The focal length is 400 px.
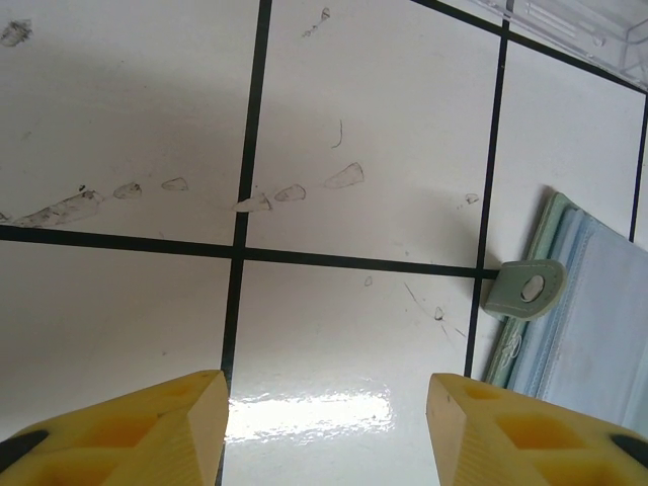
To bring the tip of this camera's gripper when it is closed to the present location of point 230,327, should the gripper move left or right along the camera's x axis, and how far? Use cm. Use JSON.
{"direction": "left", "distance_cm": 3.0}

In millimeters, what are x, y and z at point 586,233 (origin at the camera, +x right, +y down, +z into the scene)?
(115, -5, 173)

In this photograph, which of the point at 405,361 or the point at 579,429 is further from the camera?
the point at 405,361

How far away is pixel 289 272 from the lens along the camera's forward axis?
0.438 feet

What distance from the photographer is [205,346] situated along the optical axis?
0.407 feet

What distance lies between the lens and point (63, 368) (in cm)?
11.0

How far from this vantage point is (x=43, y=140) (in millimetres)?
105

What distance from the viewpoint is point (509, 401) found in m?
0.07

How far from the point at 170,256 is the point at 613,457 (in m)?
0.11

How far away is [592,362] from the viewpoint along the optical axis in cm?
18.1

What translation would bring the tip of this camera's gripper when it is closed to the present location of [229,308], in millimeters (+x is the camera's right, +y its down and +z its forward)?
(-31, -14, 33)

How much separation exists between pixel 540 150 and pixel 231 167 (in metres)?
0.14

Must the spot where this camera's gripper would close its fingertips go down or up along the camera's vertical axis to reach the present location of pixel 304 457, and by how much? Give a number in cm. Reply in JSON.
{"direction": "down", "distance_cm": 4.0}

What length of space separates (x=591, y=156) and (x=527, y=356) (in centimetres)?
10.1

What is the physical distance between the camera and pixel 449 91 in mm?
155

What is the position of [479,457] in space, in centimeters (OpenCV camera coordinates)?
(2.5, 3.4, 6.4)

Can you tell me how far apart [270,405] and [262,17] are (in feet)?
0.41

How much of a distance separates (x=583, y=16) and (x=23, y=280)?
0.788ft

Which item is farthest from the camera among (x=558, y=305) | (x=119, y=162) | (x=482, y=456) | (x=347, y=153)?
(x=558, y=305)

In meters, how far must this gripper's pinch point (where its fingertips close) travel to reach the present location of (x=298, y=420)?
0.05

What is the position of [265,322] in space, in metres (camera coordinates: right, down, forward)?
(-0.018, 0.025, 0.131)

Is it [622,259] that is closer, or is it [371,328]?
[371,328]

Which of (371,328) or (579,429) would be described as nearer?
(579,429)

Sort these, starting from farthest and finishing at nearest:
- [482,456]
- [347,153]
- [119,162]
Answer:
1. [347,153]
2. [119,162]
3. [482,456]

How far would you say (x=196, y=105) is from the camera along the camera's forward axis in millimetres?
119

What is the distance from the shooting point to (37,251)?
0.11 meters
